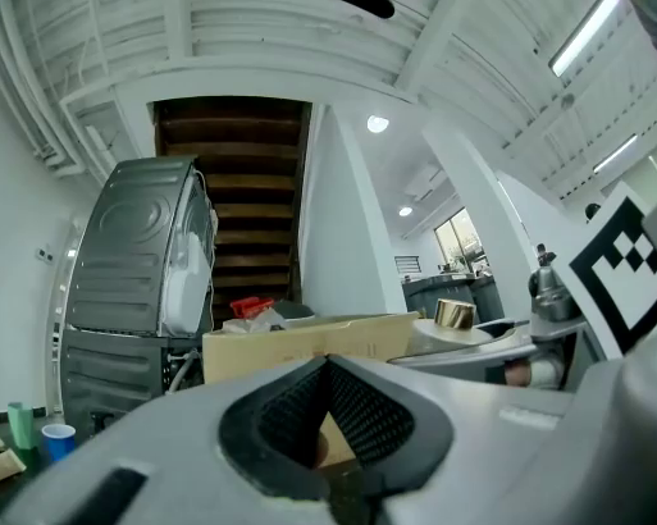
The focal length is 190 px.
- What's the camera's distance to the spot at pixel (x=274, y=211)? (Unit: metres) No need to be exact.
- 1.8 m
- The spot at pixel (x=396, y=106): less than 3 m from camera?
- yes
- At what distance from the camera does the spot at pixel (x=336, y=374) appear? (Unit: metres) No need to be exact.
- 0.1 m
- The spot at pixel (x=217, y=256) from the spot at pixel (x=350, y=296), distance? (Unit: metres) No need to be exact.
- 1.6 m
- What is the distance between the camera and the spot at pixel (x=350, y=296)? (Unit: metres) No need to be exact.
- 1.0 m
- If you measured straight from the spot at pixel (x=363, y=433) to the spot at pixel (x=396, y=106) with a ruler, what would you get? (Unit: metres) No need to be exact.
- 1.8 m
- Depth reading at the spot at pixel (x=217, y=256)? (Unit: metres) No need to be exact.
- 1.9 m
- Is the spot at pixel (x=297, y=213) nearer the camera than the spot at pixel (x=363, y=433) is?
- no
